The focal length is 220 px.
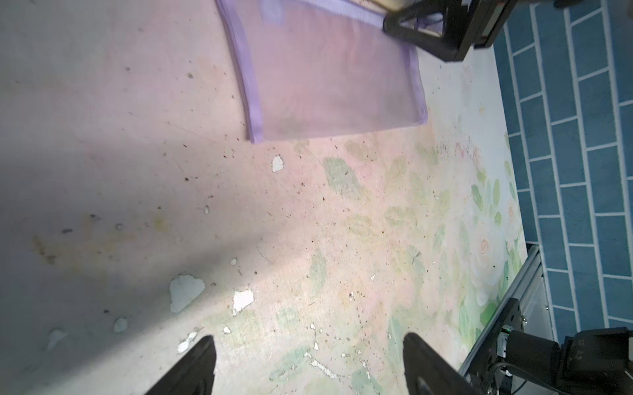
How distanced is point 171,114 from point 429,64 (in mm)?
314

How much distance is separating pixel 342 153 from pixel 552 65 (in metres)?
0.56

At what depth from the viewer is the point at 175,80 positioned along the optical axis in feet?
0.43

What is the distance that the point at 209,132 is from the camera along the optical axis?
0.455 ft

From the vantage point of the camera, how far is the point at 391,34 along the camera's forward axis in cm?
22.9

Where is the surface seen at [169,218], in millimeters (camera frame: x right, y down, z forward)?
(-79, 4, 126)

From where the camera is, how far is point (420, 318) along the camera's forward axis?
0.843 feet

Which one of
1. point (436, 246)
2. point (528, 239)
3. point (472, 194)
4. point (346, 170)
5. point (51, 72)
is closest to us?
point (51, 72)

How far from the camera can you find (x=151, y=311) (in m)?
0.12

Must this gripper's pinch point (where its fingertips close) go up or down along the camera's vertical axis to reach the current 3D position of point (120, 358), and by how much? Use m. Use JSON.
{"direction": "down", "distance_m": 0.020}

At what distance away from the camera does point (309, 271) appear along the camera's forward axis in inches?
6.91

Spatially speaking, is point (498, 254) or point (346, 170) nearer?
point (346, 170)

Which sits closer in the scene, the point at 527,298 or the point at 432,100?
the point at 432,100

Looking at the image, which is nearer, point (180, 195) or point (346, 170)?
point (180, 195)

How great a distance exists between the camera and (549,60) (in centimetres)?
44.3

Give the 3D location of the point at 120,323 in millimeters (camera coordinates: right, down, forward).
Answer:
(-97, 53, 113)

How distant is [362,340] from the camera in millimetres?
204

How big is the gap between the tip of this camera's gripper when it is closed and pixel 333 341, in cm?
10.7

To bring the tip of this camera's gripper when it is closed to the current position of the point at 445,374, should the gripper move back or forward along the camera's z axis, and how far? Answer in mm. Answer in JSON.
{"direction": "back", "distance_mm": 27}

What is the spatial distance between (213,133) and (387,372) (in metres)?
0.26

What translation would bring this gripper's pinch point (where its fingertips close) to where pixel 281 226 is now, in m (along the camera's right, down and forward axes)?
(-0.021, -0.039, 0.069)

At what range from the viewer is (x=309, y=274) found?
0.576 feet

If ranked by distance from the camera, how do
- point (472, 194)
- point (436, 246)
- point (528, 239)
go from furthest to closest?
1. point (528, 239)
2. point (472, 194)
3. point (436, 246)

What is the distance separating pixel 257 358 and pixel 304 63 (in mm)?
210

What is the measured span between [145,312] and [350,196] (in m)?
0.16

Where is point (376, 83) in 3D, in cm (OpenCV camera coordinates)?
(6.9, -12.2, 22.7)

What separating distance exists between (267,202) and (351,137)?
103 mm
